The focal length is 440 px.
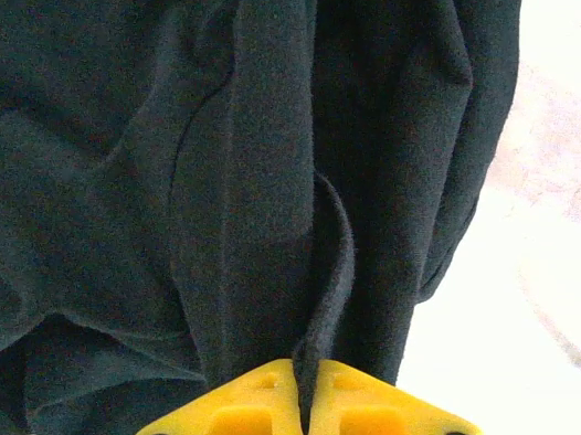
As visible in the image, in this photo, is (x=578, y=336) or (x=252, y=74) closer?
(x=252, y=74)

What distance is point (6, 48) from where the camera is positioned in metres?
0.169

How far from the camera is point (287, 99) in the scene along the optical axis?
0.315ft

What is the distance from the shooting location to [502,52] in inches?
5.77

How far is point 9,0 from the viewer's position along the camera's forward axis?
16.7 cm

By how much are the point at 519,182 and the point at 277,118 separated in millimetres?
195

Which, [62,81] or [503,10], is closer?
[503,10]

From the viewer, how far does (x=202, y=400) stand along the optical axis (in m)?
0.074

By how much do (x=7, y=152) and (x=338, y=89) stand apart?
0.127 m

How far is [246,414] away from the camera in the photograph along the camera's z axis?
7.0 cm

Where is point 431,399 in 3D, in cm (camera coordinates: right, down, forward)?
(6.2, 8.0, 18.6)

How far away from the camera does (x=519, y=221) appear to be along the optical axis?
229 millimetres

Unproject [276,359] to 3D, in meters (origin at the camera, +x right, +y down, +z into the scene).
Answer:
(-0.003, 0.032, 0.097)

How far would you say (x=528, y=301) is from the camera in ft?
0.692

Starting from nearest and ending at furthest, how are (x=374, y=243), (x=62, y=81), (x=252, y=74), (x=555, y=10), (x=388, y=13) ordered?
1. (x=252, y=74)
2. (x=374, y=243)
3. (x=388, y=13)
4. (x=62, y=81)
5. (x=555, y=10)

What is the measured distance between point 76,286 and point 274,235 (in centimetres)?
10.0

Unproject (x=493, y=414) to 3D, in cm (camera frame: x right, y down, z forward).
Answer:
(9.0, 8.7, 18.7)

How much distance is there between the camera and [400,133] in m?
0.134

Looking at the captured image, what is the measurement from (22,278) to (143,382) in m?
0.060

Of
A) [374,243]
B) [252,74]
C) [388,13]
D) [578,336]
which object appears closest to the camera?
[252,74]

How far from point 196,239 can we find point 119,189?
42 mm

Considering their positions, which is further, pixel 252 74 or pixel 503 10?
pixel 503 10

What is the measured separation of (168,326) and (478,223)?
0.532 feet
